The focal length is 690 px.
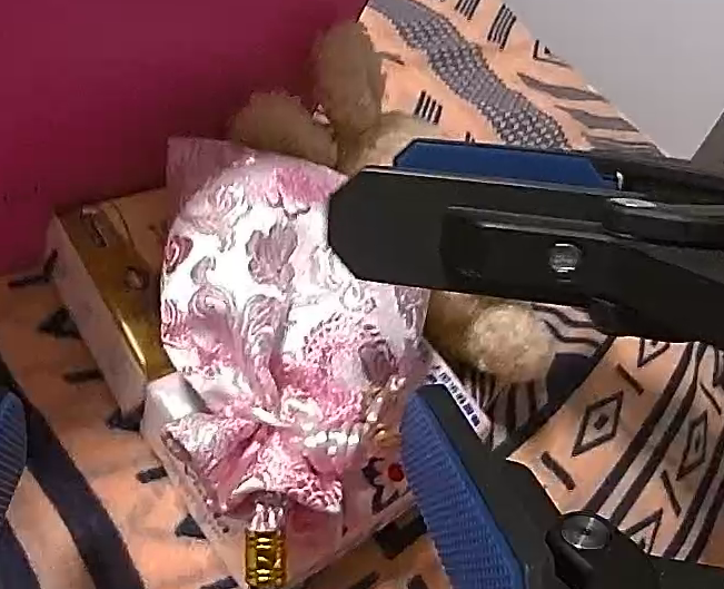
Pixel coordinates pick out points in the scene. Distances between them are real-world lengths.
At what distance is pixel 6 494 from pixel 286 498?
4.9 cm

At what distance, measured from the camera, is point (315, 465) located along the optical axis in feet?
0.405

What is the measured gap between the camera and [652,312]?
100 millimetres

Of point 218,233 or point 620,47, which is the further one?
point 620,47

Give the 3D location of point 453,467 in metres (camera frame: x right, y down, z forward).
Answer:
(0.014, 0.025, 0.099)

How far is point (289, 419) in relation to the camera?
127mm

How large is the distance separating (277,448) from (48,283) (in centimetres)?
9.1

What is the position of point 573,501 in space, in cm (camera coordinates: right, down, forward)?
(6.9, 6.6, 20.6)

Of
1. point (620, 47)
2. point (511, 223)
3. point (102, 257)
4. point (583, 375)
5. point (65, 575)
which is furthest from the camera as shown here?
point (620, 47)

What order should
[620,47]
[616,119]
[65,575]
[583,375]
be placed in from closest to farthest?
[65,575]
[583,375]
[616,119]
[620,47]

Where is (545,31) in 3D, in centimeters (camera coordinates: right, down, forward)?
(45.5, -59.7, 150.0)

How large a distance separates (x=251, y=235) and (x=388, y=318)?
33mm

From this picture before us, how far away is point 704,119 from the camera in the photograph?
130.7 cm

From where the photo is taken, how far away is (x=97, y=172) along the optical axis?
0.163 meters

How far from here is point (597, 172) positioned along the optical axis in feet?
0.540

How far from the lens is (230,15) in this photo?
0.151 meters

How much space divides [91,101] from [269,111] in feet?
0.166

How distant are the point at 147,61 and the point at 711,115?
1.438 metres

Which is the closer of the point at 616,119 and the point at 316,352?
the point at 316,352

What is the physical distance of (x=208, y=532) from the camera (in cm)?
14.8

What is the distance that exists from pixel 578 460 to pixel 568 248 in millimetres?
137

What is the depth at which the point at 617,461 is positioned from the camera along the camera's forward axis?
22.6 centimetres

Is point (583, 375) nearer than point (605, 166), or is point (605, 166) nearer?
point (605, 166)
